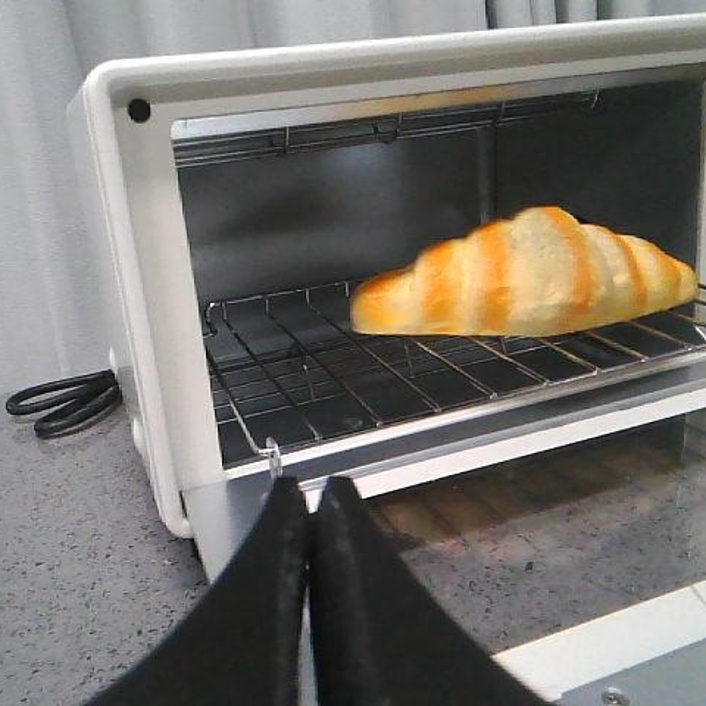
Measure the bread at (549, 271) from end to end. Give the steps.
True size ~ 13.7 cm
Edge pixels: (389, 271), (692, 271)
Size in the image = 692 - 389 = 303 px
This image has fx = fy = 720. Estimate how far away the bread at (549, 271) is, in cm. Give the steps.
Depth = focal length * true size / size in the image = 720 * 13.7 / 303 = 32.6 cm
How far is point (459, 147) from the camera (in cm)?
56.7
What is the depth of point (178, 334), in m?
0.271
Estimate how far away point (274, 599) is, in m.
0.077
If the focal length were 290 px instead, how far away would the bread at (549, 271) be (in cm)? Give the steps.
Depth = focal length * true size / size in the image = 290 * 13.7 / 303 = 13.1 cm
